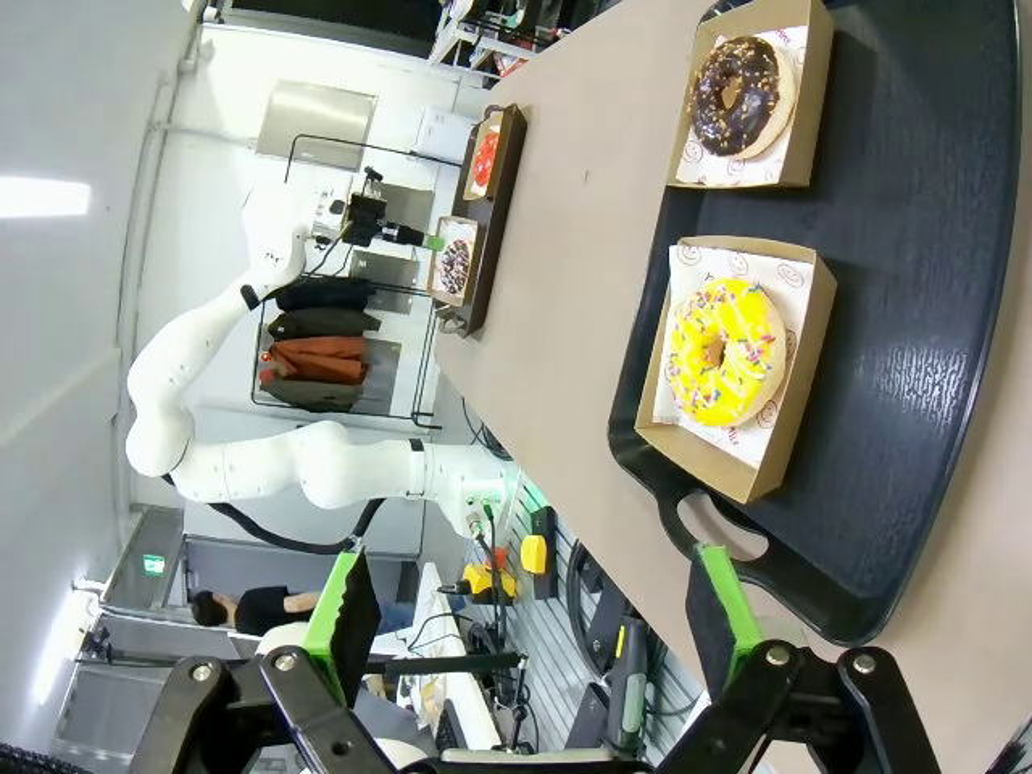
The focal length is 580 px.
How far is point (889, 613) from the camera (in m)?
0.21
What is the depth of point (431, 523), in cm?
446.2
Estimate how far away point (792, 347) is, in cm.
29.6
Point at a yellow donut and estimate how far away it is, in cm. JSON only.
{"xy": [726, 366], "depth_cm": 33.3}
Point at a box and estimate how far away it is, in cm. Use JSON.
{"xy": [736, 479], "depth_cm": 32.6}
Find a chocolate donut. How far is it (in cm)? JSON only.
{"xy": [744, 95], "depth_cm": 33.0}
